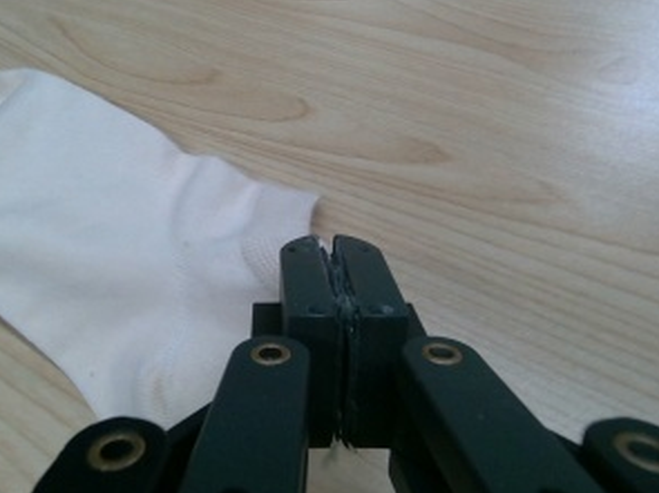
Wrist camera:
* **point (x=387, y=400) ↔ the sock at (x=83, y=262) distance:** 0.091 m
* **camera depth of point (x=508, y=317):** 0.129 m
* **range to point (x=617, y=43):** 0.173 m
